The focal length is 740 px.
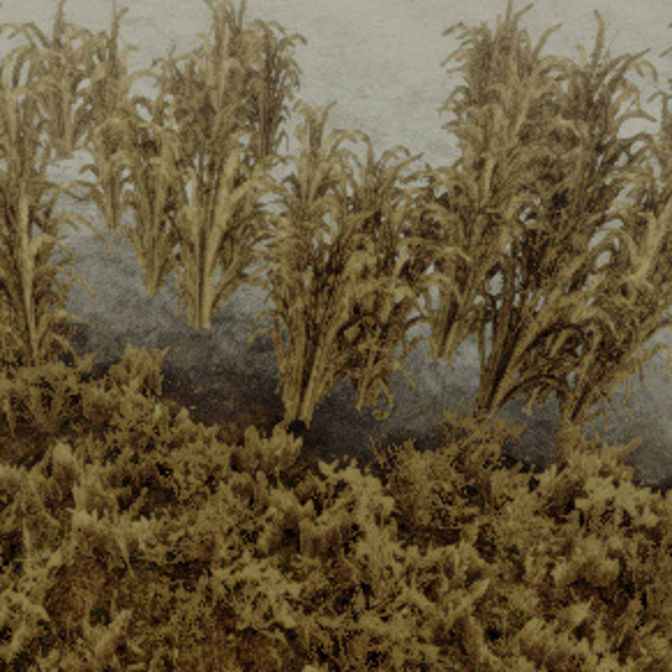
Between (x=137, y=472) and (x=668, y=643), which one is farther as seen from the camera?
(x=137, y=472)

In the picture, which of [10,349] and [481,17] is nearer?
[10,349]

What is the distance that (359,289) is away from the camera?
473cm

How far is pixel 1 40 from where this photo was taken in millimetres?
9673

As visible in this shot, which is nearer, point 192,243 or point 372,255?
point 372,255

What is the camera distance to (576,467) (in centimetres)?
521

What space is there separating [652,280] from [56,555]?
4.32 metres

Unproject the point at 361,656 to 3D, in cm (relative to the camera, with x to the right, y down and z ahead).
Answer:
(11, 165, 405)

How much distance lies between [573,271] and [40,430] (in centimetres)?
373

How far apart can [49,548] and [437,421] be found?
269 centimetres

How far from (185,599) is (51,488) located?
49.7 inches

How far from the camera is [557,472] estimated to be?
538 centimetres

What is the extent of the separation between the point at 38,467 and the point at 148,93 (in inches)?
235

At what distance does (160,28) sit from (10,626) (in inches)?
363

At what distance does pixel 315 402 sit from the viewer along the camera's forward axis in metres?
5.24

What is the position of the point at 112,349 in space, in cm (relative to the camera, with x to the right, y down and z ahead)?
(-179, 9, 575)

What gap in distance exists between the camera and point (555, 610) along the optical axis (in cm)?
477

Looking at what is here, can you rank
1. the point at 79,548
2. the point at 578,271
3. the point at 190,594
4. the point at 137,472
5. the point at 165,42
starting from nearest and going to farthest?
the point at 190,594, the point at 79,548, the point at 137,472, the point at 578,271, the point at 165,42

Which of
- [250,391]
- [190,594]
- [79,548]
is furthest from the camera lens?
[250,391]

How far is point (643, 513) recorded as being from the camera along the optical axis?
5.29 meters

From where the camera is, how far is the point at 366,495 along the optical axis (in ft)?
14.7

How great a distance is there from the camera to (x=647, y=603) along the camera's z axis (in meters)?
4.64

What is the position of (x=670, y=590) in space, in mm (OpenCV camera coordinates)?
(1853, 1399, 4505)
